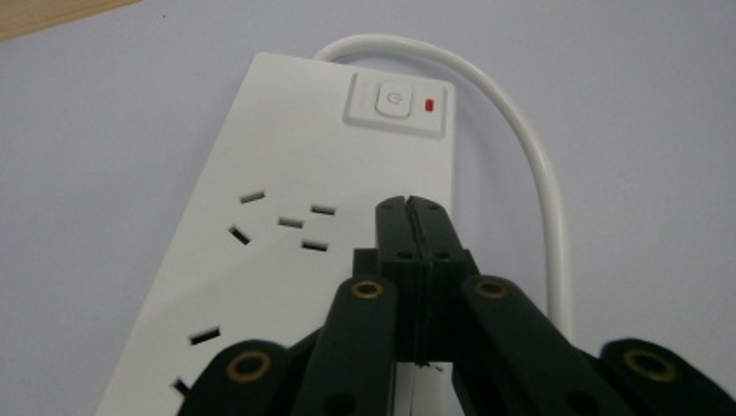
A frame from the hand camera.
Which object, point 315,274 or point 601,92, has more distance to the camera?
point 601,92
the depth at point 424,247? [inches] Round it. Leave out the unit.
3
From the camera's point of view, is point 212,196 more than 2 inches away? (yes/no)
yes
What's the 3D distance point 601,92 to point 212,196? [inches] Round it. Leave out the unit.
8
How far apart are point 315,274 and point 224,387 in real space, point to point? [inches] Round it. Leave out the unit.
2
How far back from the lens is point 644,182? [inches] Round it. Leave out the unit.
7
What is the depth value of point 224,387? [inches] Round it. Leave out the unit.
2
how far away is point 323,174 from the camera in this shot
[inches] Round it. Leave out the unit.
5
